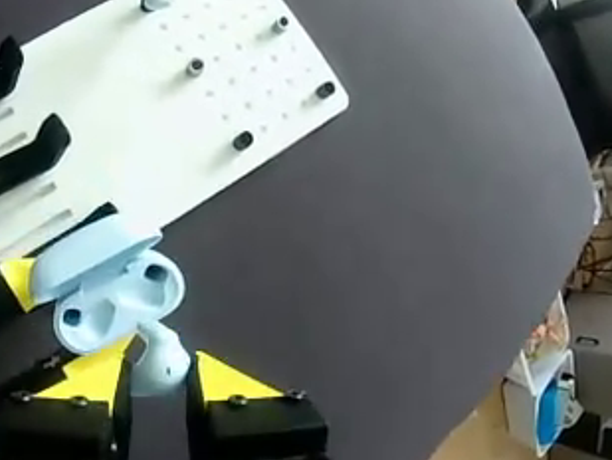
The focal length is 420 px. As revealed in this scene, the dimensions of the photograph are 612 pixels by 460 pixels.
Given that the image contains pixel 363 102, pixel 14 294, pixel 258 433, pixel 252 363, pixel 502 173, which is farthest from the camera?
pixel 502 173

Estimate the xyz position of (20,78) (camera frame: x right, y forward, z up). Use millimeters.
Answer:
(-180, 213, 101)

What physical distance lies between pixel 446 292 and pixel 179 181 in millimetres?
257

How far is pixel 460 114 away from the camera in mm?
389

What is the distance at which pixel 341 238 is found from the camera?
1.050 feet

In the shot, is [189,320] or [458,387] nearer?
[189,320]

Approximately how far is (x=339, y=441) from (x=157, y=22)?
13.98 inches

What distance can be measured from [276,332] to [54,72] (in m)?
0.237

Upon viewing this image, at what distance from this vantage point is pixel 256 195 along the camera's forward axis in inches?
11.42

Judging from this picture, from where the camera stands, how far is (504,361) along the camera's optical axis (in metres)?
0.419

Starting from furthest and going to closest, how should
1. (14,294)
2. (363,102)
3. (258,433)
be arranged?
(363,102) > (14,294) > (258,433)

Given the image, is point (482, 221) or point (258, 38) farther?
point (482, 221)

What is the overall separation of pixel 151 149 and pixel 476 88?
1.112 ft

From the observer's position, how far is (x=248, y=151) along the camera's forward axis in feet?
0.924

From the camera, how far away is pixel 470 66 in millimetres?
404

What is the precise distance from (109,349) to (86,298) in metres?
0.022

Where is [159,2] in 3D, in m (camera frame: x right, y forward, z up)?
(-0.085, 0.229, 0.147)

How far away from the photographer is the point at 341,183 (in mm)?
321

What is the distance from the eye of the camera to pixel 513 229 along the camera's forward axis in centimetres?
42.2

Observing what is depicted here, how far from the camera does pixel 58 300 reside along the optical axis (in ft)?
0.410

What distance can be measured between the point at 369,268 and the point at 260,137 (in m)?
0.133

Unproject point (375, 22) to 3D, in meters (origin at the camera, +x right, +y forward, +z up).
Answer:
(0.074, 0.348, 0.183)

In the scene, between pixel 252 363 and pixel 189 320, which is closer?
pixel 189 320
